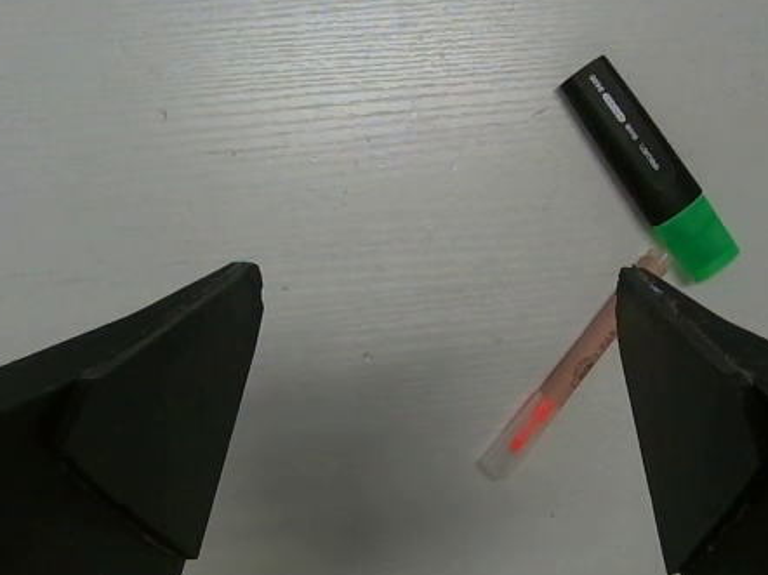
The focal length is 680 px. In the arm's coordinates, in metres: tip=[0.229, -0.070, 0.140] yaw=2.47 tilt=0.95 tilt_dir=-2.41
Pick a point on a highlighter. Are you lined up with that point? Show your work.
Highlighter: at (675, 207)
Where the gripper would land, going straight down: (375, 259)
Offset right in the picture ≈ 0.124 m
Offset up in the picture ≈ 0.022 m
Picture right, in the arm's axes = (cos(yaw), sin(yaw)) = (cos(2.47), sin(2.47)) = (-0.783, 0.622)
Picture up, in the arm's axes = (-sin(yaw), cos(yaw)) = (-0.622, -0.783)
Move = offset right · picture right + offset up · picture up = 0.124 · (-0.783, 0.622) + 0.022 · (-0.622, -0.783) = (-0.111, 0.060) m
Goal = tip + move = (0.229, -0.070) + (-0.111, 0.060) = (0.118, -0.010) m
Length of the move = √((-0.111)² + 0.060²) = 0.126 m
Lined up (within 0.02 m)? 0.126 ≥ 0.02, so no
